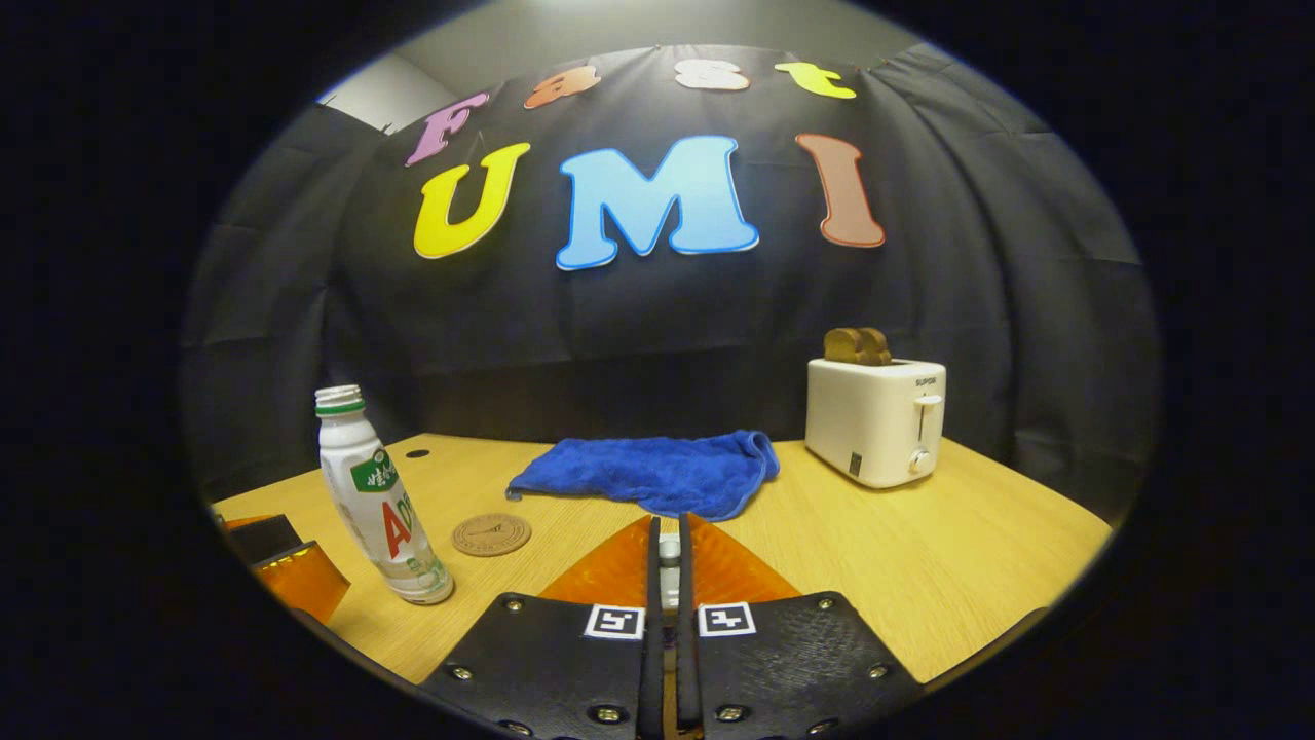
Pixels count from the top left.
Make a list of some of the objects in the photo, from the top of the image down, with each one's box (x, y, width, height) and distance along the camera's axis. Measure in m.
- brown letter I: [796, 134, 89, 114], 0.510 m
- blue letter M: [556, 136, 202, 134], 0.522 m
- yellow letter U: [414, 143, 116, 116], 0.572 m
- white toaster: [805, 359, 141, 129], 0.300 m
- blue towel: [505, 431, 275, 91], 0.378 m
- round cork coaster: [452, 513, 79, 44], 0.267 m

